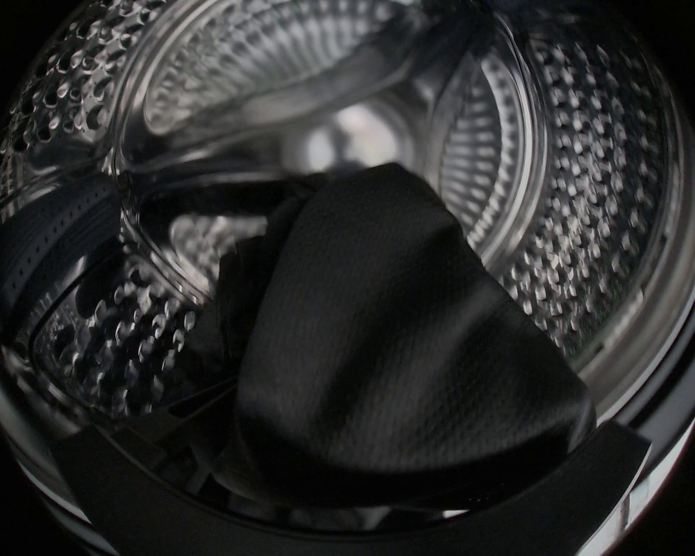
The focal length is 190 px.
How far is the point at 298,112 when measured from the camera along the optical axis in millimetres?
100
